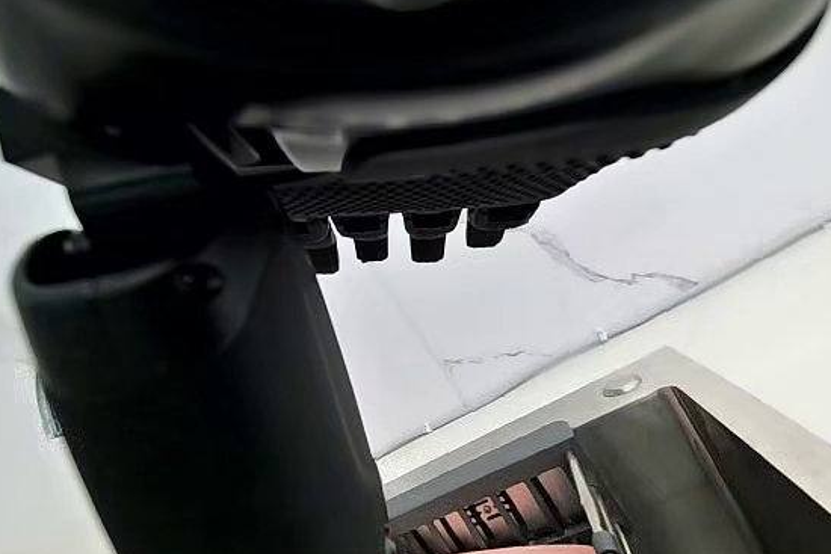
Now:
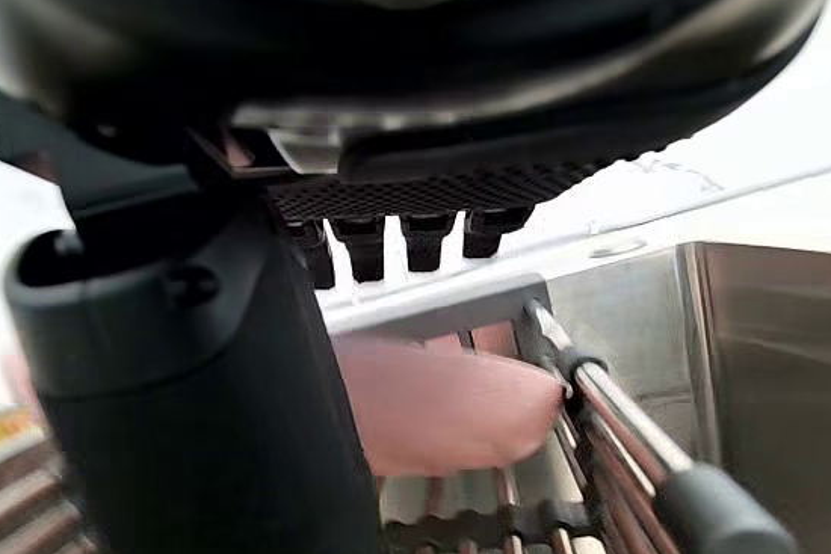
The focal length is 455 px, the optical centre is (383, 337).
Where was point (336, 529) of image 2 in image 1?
on the gripper
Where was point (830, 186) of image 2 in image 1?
[793, 246]
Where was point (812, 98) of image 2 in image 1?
[752, 186]
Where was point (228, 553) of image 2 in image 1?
on the gripper
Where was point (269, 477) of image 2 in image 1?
on the gripper
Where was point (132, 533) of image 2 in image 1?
on the gripper
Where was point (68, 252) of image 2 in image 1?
on the gripper
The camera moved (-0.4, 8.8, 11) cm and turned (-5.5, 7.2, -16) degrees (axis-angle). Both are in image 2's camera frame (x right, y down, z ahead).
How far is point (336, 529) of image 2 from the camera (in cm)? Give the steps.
Same point in image 1: it moves with the camera, so can't triangulate
Depth ~ 6.6 cm
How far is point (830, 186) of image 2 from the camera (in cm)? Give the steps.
Same point in image 1: (793, 246)
Lens distortion: too large to triangulate
Depth ~ 33.2 cm
